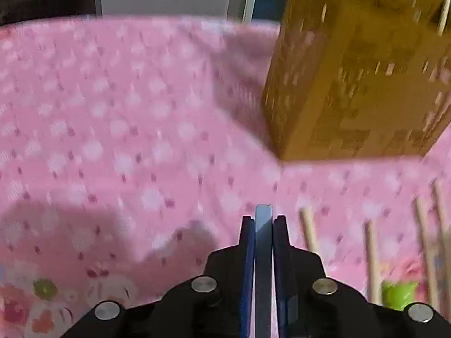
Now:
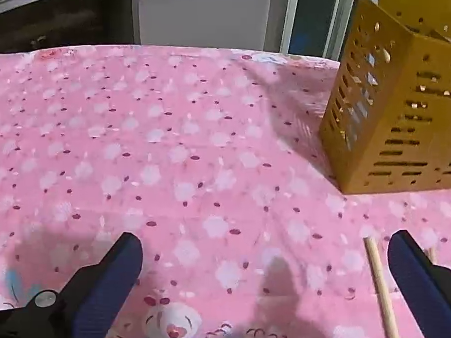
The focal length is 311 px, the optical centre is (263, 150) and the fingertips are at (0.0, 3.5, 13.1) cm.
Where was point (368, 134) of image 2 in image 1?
[300, 103]
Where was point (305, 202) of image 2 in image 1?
[240, 172]
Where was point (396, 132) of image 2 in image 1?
[330, 101]
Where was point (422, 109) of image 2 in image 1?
[358, 78]
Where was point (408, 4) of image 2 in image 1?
out of view
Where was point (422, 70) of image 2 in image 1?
[355, 39]
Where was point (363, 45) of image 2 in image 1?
[297, 13]
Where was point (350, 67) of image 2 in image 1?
[287, 36]
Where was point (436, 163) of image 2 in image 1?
[379, 133]
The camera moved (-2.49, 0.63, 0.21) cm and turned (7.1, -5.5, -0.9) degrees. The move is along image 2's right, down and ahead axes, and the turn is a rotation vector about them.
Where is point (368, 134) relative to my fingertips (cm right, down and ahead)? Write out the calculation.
Same point in image 1: (300, 103)
Lens distortion: too large to triangulate
Depth: about 19.2 cm
Right of the camera: about 6.8 cm
Down from the camera: about -1.0 cm
From the fingertips = (right, down, depth) - fingertips = (6.8, -1.0, 19.2) - (0.0, 3.5, 13.1) = (6.8, -4.5, 6.1) cm
Would closing now pinch that exact spot? no
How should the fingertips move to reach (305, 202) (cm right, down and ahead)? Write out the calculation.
Same point in image 1: (240, 172)
Lens distortion: small
With the camera's turn undone = (240, 172) rotated by (-7.1, 5.5, 0.9) degrees = (269, 211)
Shift in x = 269 - 305 = -36 px
Pixels from centre = 269 - 263 = 6 px
Depth = (focal length * move right - pixels from centre * move ahead) / shift = (311 * (-2.49) - 6 * 0.21) / (-36) = (-774.39 - 1.26) / (-36) = -775.65 / (-36) = 21.5 cm
Right of the camera = (x - centre x) * depth / focal length = (305 - 263) * 21.5 / 311 = 2.9 cm
Down from the camera = (y - centre y) * depth / focal length = (202 - 150) * 21.5 / 311 = 3.6 cm
From the fingertips = (right, down, depth) - fingertips = (2.9, 3.6, 21.5) - (0.0, 3.5, 13.1) = (2.9, 0.1, 8.4) cm
Would closing now pinch that exact spot? no
